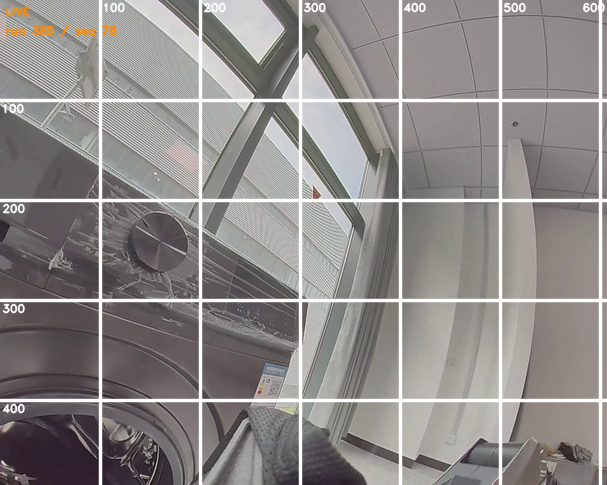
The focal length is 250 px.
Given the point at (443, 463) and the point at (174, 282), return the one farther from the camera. the point at (443, 463)
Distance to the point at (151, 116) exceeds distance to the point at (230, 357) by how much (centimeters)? 63.3 cm
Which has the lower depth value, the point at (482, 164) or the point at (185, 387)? the point at (185, 387)
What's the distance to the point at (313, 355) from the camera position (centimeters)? 194.2 cm
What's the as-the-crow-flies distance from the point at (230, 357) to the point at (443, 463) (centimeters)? 268.4 cm
